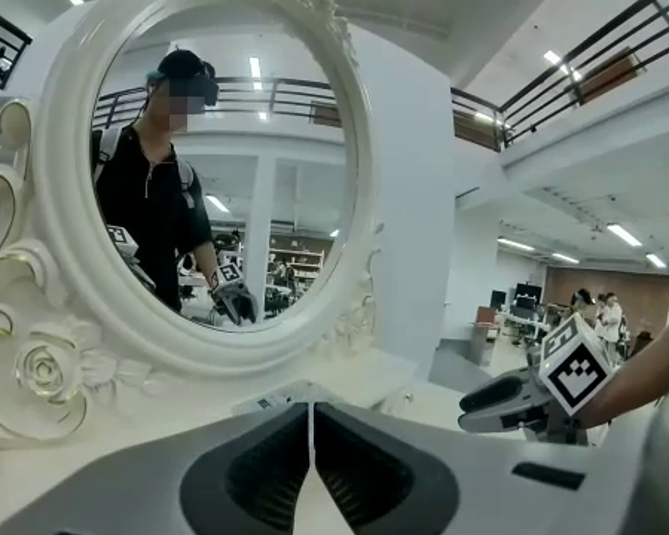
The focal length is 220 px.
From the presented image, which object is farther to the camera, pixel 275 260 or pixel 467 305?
pixel 467 305

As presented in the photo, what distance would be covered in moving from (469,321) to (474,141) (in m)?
2.965

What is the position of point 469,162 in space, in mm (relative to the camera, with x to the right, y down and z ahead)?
(1817, -1436, 2761)

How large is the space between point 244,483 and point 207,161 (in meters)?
3.352

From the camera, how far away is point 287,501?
67 mm

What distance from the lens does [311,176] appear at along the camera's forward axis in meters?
2.903

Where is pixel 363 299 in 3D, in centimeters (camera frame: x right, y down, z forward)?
(6.7, 7.3, 51.3)

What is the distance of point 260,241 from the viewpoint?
2781mm

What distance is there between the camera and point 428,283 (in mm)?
797

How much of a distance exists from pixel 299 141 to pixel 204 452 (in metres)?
3.205

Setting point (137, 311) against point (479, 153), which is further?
point (479, 153)

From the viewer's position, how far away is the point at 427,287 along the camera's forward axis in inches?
31.23

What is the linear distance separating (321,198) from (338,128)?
0.966m

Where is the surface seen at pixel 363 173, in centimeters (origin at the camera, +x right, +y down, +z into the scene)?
(6.5, -20.6, 48.1)

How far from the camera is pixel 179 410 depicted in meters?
0.195

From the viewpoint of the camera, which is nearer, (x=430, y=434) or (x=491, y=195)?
(x=430, y=434)

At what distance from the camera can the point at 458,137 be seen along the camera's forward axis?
2.775 metres

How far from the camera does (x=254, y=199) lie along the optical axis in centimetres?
272.1

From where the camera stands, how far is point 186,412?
0.659 feet

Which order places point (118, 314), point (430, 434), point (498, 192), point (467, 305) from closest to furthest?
point (430, 434) < point (118, 314) < point (498, 192) < point (467, 305)

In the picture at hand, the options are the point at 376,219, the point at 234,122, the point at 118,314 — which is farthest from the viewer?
the point at 234,122

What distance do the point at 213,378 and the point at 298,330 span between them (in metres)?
0.148

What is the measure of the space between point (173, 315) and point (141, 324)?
0.035 metres
